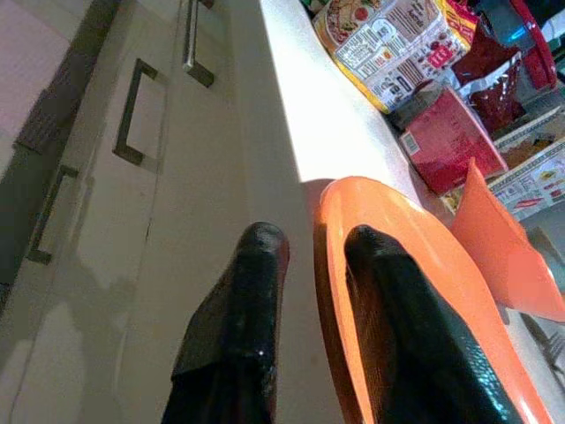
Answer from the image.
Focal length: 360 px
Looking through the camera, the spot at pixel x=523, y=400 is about 22 centimeters away.
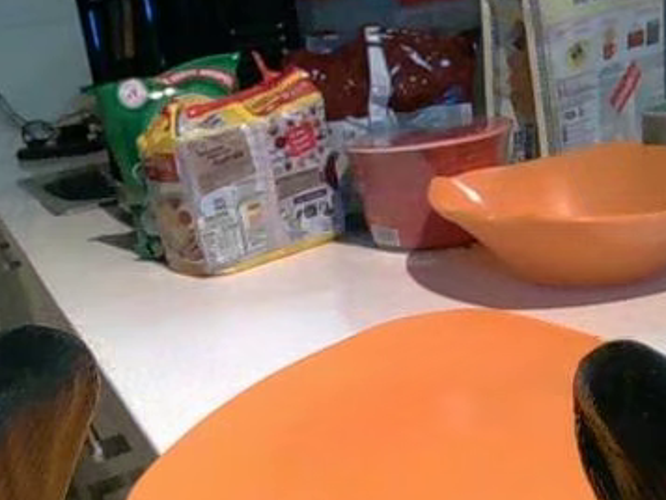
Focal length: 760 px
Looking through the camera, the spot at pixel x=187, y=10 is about 72 centimeters away.
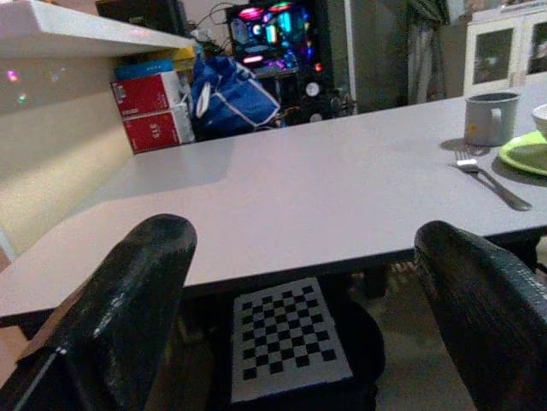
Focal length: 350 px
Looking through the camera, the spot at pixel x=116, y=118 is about 95 centimeters away.
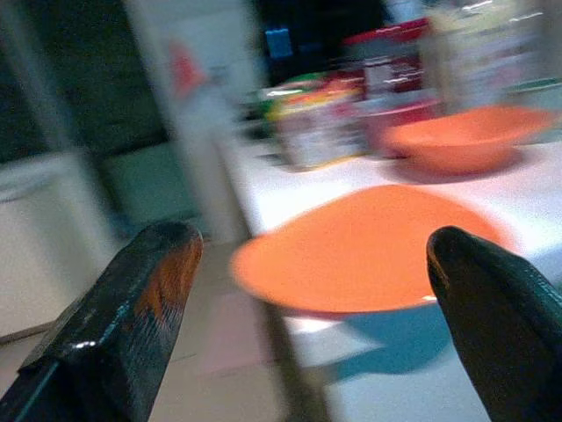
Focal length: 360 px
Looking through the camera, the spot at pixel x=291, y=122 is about 64 centimeters away.
